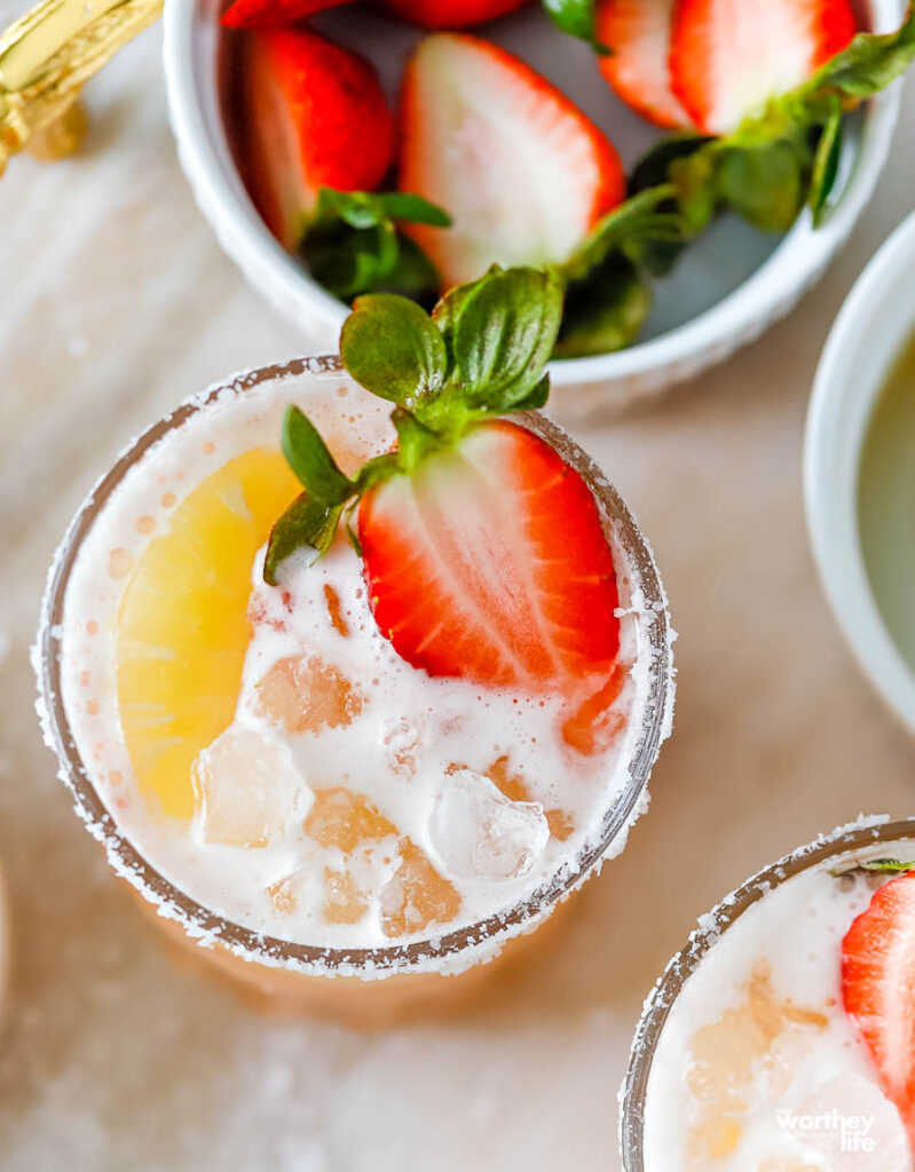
**To pick up the crushed ice cube located at x=246, y=788, how wide is it across in cm? Answer in JSON.**
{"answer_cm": 1.5}

**The crushed ice cube located at x=246, y=788 — depth in cm? Answer in JSON.**
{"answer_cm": 32.1}

**Let's figure out how wide the strawberry half located at x=468, y=500 is. Give it in cm. Answer in JSON.**
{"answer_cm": 4.2}

**Would a 19 centimeters slot accommodate the salted glass rim located at x=302, y=950 widthwise? Answer in JSON.**
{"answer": true}

**To pick up the red strawberry located at x=493, y=565, how wide is it across in cm? Answer in JSON.**
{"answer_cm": 3.3}

